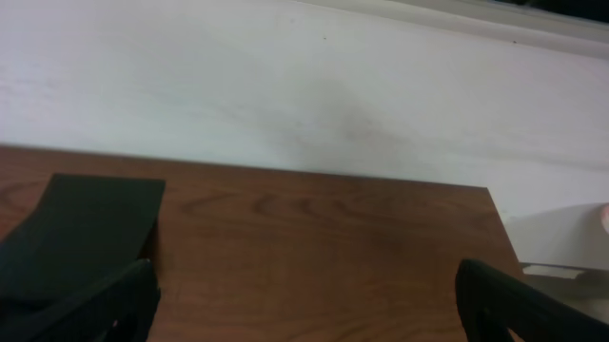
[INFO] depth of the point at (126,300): 80 millimetres
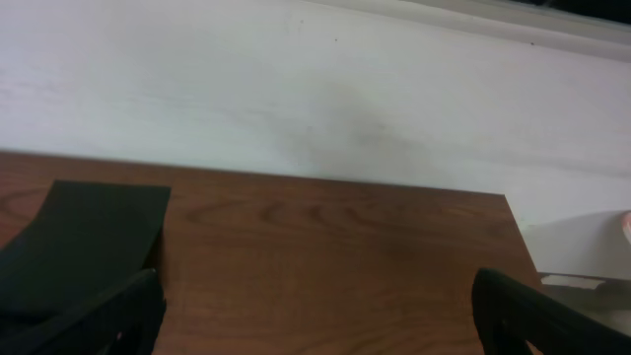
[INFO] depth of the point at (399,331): 534 millimetres
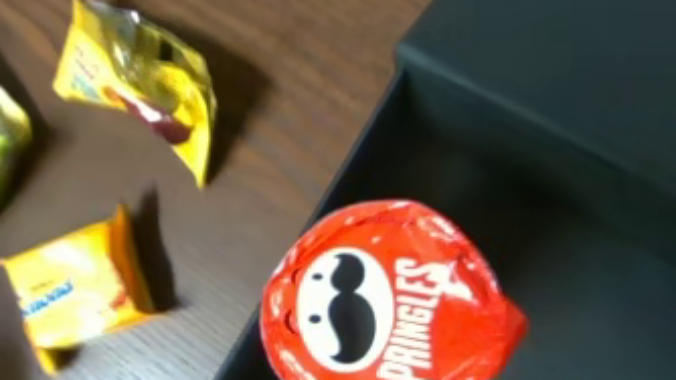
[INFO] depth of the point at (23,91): 334 millimetres
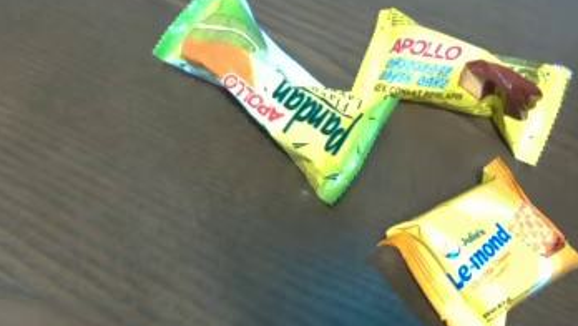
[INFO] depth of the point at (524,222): 239 millimetres
